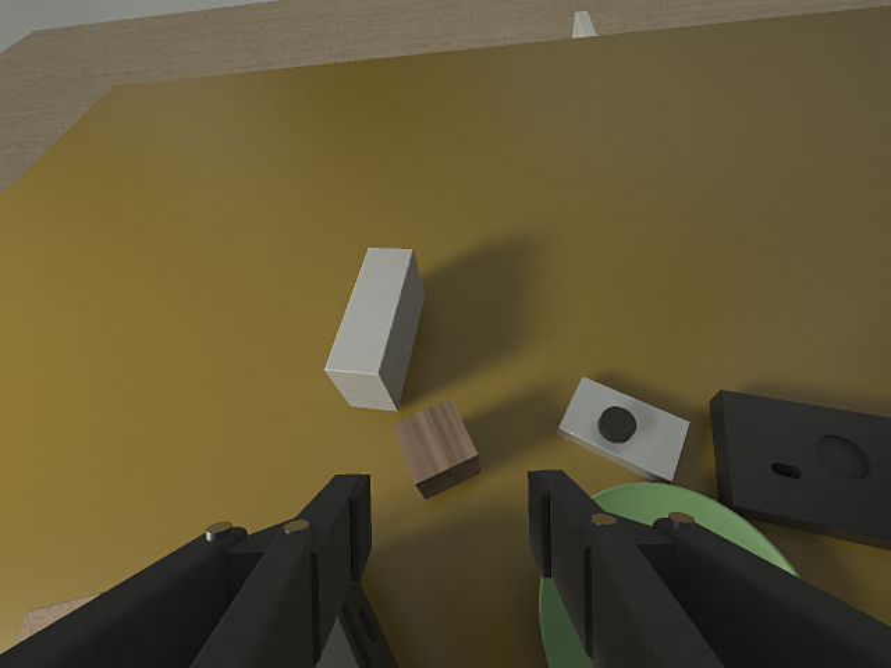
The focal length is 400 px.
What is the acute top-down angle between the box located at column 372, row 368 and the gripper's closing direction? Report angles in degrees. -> Approx. 80 degrees.
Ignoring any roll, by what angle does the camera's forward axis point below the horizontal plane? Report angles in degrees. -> Approx. 55 degrees.
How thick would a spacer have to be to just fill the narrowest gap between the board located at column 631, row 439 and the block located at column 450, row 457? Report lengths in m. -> Approx. 0.059 metres.
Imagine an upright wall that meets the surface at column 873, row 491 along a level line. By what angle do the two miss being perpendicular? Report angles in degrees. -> Approx. 0 degrees.
